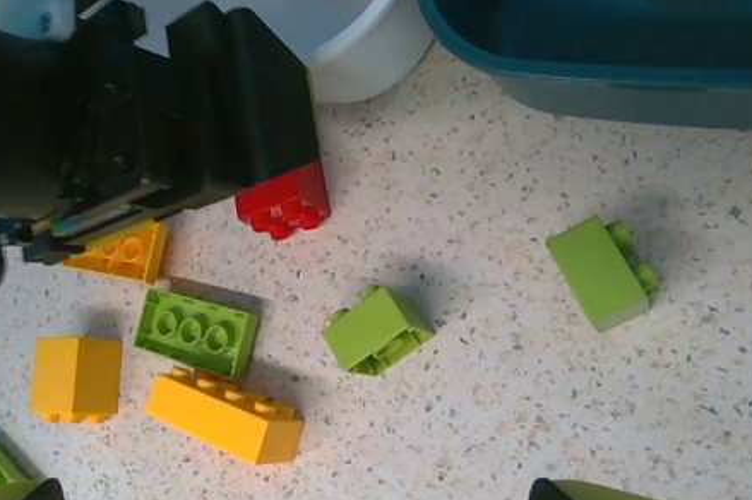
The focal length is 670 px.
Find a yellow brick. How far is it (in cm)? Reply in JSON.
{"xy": [254, 428], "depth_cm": 27.2}
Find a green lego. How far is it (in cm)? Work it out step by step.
Pixel: (612, 283)
Endpoints: (573, 289), (635, 254)
Size in the image = √((635 - 573)² + (289 - 254)²) = 71 px
Physical size ≈ 2.4 cm
Distance = focal length · physical size / size in the image = 670 · 2.4 / 71 = 22.6 cm
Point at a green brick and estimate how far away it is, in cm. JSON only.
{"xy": [197, 334], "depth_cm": 32.0}
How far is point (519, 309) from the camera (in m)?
0.259
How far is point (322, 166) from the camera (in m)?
0.315
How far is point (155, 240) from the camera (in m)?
0.336
